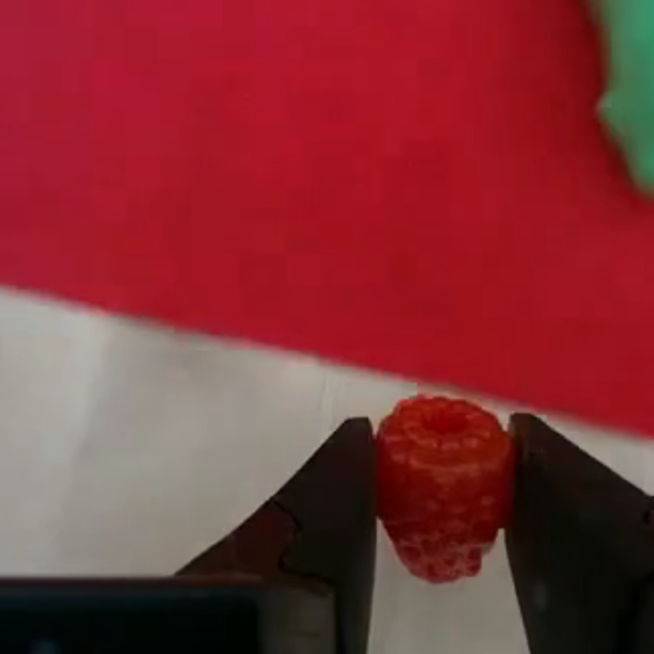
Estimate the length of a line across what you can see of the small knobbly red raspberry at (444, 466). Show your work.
Actual size ≈ 2.7 cm
Edges: (444, 397), (444, 582)
Size in the image = 582 - 397 = 185 px
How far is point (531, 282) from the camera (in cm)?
12.2
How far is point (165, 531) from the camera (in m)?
0.11
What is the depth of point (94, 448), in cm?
11.4
